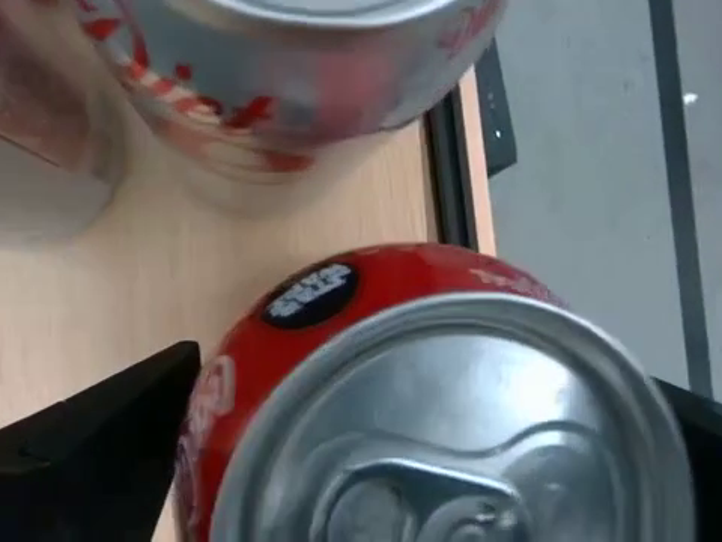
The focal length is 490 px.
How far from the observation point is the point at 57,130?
0.343 ft

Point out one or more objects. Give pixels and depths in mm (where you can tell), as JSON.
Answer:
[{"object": "red can", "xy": [346, 325]}, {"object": "silver can", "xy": [286, 60], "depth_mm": 57}]

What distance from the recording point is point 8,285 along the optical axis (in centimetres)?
15.4

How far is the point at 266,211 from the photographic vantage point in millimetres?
159

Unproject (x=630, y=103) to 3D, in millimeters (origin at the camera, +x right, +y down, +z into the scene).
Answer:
(688, -429, 1296)

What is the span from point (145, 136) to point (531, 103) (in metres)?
1.23

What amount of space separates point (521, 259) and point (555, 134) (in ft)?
1.06

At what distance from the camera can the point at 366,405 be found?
0.199ft

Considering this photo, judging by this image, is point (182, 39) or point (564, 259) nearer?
point (182, 39)

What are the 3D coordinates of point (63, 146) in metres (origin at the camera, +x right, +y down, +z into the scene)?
(-0.070, -0.029, 0.110)

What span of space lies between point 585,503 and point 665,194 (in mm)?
1495

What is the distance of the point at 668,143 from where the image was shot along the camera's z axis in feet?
4.35

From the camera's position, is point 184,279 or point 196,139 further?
point 184,279

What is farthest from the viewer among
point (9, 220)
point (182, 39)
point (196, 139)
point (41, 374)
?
point (41, 374)

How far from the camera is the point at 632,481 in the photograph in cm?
6.6

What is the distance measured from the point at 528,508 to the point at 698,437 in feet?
0.09

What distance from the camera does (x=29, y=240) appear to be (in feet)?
0.45

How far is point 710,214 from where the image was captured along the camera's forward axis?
53.61 inches
